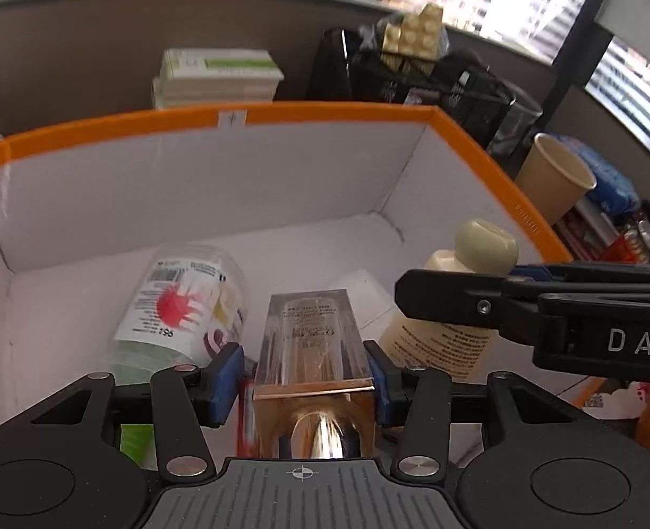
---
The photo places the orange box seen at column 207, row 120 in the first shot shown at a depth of 18.1 centimetres.
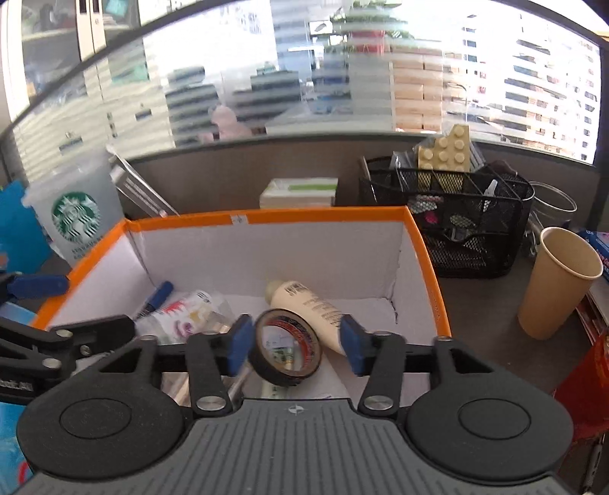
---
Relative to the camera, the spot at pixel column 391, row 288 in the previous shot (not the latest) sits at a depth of 27.8 centimetres.
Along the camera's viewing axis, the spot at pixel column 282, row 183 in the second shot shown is 37.4 centimetres out.
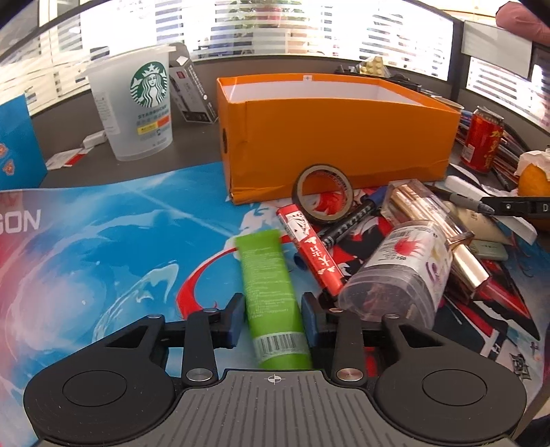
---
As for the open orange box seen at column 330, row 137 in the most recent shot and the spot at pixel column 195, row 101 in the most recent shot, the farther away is the spot at pixel column 195, row 101 in the most recent shot.
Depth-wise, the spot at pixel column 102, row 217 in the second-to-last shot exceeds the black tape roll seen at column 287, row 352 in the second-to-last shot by 12.2 centimetres.
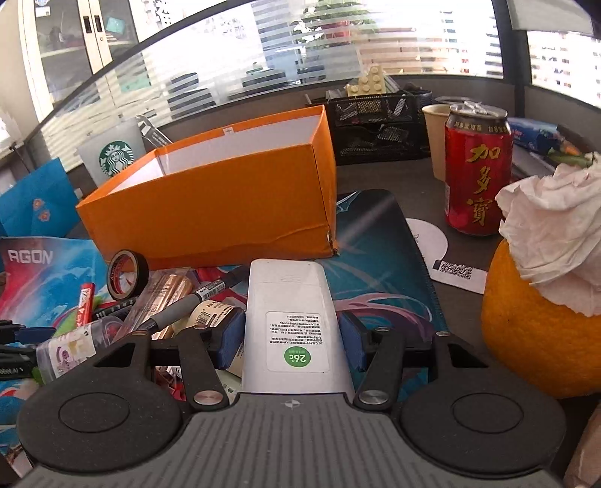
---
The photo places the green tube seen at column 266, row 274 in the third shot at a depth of 16.9 centimetres.
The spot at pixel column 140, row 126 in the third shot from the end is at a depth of 38.7 centimetres.
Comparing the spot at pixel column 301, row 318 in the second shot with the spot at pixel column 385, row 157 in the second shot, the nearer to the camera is the spot at pixel column 301, row 318 in the second shot.
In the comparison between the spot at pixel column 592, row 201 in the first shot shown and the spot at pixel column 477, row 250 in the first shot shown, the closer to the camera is the spot at pixel column 477, row 250 in the first shot shown.
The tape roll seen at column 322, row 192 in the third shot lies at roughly 26.8 centimetres from the camera.
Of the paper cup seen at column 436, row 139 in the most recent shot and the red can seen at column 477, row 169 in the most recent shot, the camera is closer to the red can.
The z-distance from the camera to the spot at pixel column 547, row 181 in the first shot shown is 31.4 centimetres.
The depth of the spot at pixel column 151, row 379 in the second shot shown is 6.3 centimetres.
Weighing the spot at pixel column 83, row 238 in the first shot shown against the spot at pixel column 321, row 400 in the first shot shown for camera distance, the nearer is the spot at pixel column 321, row 400 in the first shot shown.
